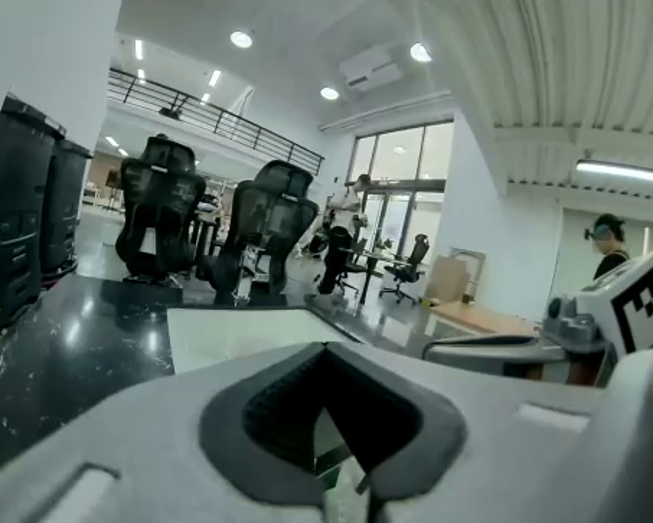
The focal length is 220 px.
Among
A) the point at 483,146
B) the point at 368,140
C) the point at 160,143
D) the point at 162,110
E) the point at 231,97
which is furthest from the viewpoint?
the point at 368,140

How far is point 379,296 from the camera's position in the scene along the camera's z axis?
158.81 inches

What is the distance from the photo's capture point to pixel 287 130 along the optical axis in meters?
5.879

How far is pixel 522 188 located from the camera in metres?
3.282

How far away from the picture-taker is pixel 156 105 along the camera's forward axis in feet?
11.383

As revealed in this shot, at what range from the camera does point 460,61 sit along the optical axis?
1133 millimetres

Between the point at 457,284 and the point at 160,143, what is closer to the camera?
the point at 160,143

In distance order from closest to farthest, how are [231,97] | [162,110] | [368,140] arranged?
[162,110] → [231,97] → [368,140]

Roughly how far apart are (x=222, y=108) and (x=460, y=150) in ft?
19.990

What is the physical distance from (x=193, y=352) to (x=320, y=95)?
740.1 cm

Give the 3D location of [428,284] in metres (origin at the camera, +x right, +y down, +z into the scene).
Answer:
(2.108, 0.502, 4.265)

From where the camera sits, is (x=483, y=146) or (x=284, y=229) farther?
(x=483, y=146)

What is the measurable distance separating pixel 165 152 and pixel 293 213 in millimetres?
790

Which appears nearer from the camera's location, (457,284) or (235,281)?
(235,281)

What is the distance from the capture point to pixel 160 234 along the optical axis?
1.101 metres

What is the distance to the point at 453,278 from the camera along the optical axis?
397.3 centimetres

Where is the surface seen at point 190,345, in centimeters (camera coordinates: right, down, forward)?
(-25.1, 16.0, 35.9)

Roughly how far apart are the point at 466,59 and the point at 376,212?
4772 millimetres

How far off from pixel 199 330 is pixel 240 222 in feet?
2.416

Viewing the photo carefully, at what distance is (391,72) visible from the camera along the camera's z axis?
410.3cm

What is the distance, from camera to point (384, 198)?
5804 millimetres

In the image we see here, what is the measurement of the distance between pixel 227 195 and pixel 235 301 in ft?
18.209

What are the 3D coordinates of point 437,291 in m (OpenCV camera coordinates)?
(2.239, 0.642, 4.137)
